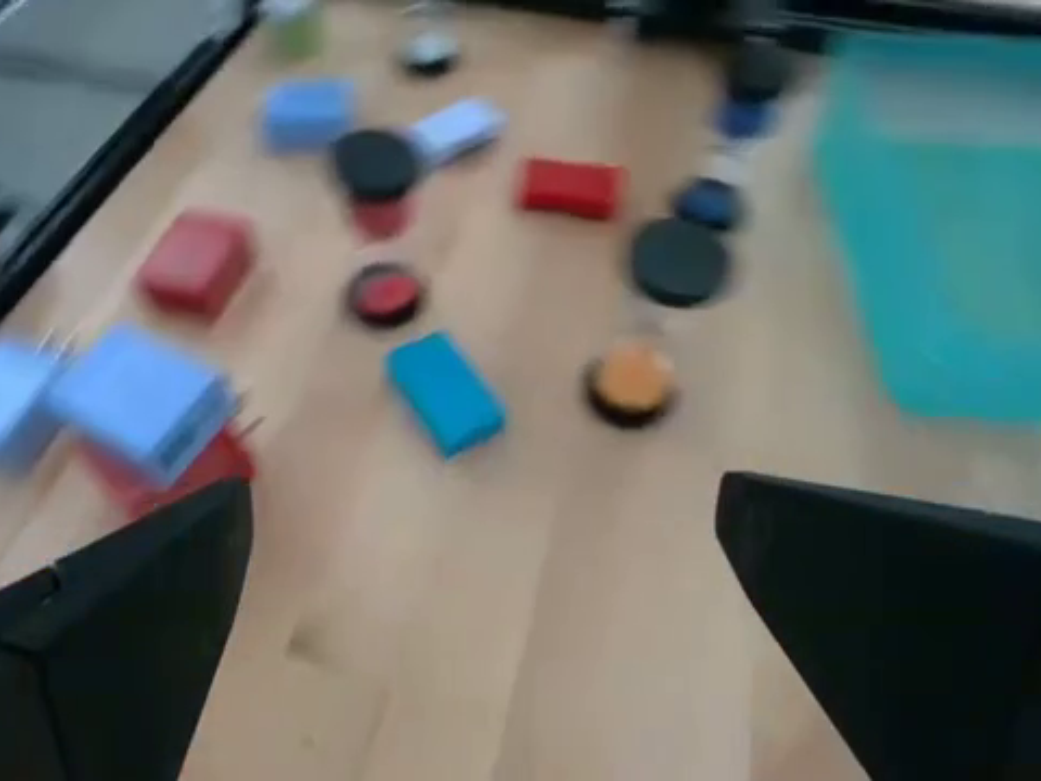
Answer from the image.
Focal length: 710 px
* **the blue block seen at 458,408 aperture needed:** 4 centimeters
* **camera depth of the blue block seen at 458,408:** 35 centimeters
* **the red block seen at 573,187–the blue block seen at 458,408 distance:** 18 centimeters
